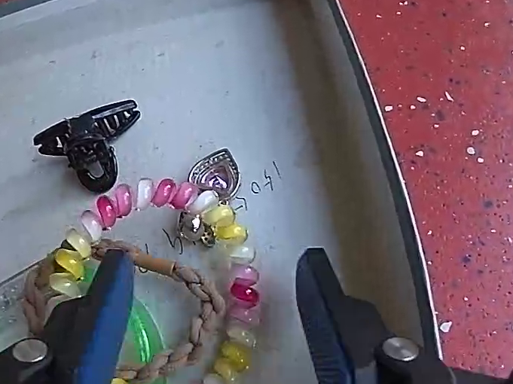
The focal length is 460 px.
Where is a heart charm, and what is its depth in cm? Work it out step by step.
Location: (217, 175)
Edges: (198, 160), (240, 181)
Size in the image = sqrt((240 - 198)**2 + (181 - 160)**2) = 47 px
Real size ~ 1.7 cm
Distance from the camera = focal length * real size / size in the image = 460 * 1.7 / 47 = 16.6 cm
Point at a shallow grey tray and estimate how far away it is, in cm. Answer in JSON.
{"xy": [345, 54], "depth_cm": 14.9}
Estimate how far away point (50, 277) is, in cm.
12.2
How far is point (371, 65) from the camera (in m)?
0.182
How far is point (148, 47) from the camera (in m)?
0.208
